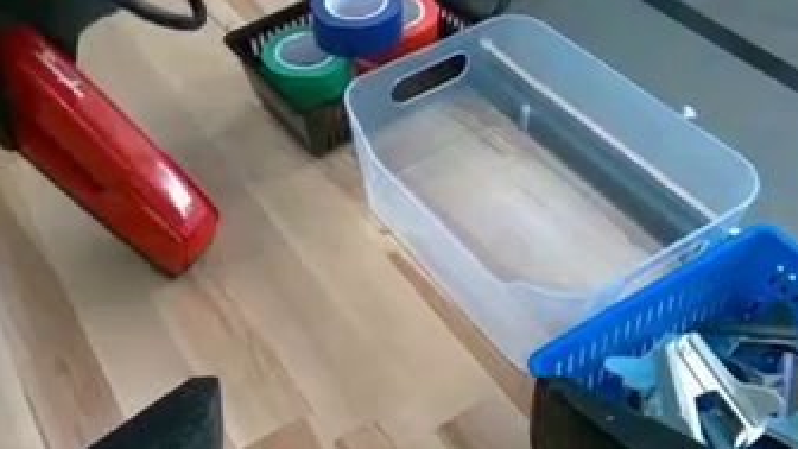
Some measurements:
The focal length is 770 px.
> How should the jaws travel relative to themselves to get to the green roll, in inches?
0.6 to the left, 0.0 up and 16.8 forward
